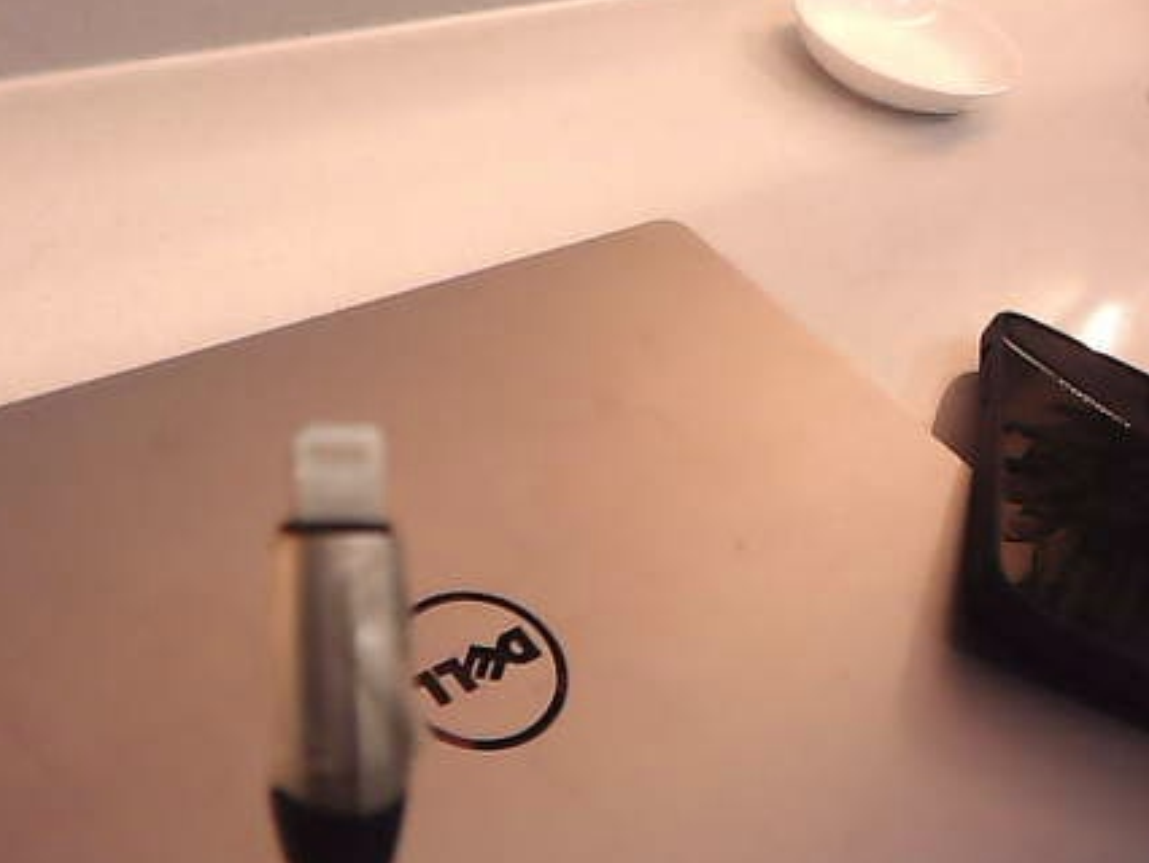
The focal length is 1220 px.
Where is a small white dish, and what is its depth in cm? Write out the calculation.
Location: (907, 41)
Edges: (791, 8), (1003, 79)
Size in the image = √((1003 − 791)² + (79 − 8)²) = 224 px
True size ≈ 9.9 cm
Depth = focal length × true size / size in the image = 1220 × 9.9 / 224 = 53.9 cm
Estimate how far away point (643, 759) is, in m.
0.25
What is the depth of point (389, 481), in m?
0.29
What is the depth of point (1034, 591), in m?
0.29
